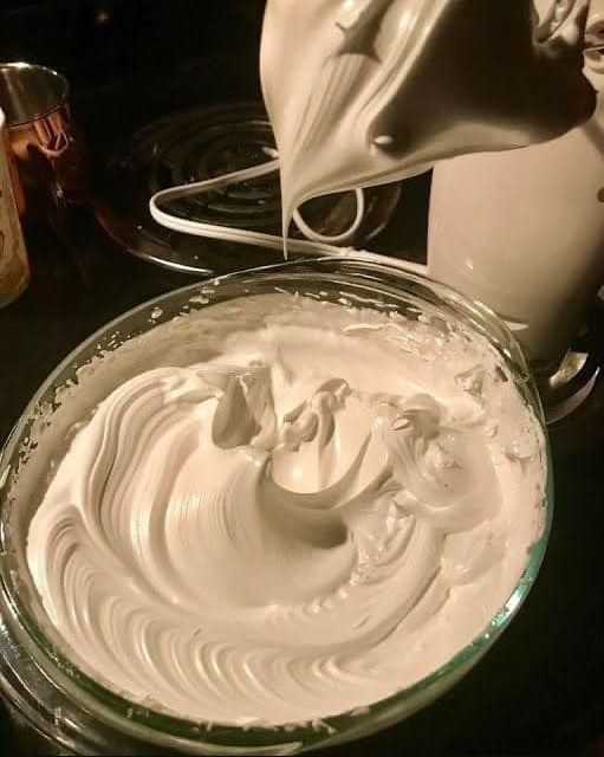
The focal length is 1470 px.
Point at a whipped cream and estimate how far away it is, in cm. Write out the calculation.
Position in the image: (288, 510)
Edges: (40, 591), (537, 428)
Size in pixels = √((537 − 40)² + (591 − 428)²) = 523 px
Actual size ≈ 21.5 cm
Distance from the camera = focal length × actual size ÷ size in pixels = 1470 × 21.5 ÷ 523 = 60.4 cm
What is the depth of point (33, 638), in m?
0.552
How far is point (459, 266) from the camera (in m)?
0.642
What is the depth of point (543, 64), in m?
0.514
